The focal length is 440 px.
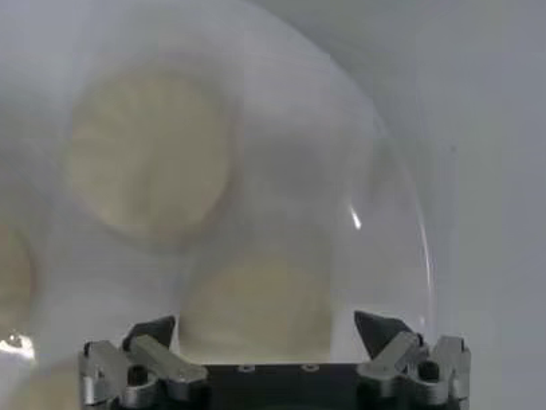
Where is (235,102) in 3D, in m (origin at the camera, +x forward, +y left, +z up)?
(0.227, 0.019, 0.052)

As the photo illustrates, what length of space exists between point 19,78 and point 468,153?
25.3cm

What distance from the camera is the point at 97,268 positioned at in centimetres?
21.5

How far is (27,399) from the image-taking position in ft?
0.670

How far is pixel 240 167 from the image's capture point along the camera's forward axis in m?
0.234

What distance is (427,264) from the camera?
0.821 feet

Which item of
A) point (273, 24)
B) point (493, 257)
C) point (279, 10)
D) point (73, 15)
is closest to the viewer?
point (73, 15)

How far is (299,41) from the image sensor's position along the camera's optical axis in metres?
0.222

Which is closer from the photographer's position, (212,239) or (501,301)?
(212,239)

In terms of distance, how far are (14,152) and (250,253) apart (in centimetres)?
12.5

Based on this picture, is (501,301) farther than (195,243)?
Yes

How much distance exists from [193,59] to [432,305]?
7.45 inches

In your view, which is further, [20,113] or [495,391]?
[495,391]

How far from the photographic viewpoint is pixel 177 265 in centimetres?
22.6

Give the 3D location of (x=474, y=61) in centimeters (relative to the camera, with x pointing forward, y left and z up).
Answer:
(28.3, -12.4, 8.8)

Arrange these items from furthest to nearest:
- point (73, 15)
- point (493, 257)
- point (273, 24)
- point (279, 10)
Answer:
1. point (493, 257)
2. point (279, 10)
3. point (273, 24)
4. point (73, 15)

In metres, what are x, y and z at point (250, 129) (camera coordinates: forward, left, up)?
(0.231, 0.012, 0.039)

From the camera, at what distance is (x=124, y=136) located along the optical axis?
21.6 cm

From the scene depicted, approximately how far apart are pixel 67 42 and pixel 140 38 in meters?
0.033

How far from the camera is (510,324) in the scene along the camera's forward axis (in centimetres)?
29.1

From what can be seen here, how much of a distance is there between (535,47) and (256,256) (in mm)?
227

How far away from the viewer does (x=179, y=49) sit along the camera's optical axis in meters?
0.214

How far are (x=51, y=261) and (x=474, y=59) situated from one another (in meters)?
0.270
